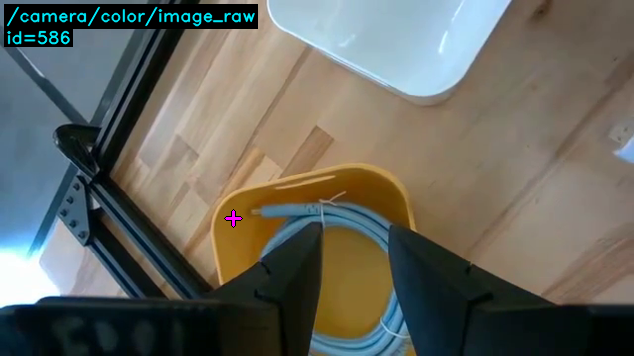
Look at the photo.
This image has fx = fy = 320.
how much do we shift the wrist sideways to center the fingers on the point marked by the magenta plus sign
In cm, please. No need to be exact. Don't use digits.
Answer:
left eight centimetres
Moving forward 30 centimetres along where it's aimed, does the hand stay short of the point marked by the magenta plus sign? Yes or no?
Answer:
no
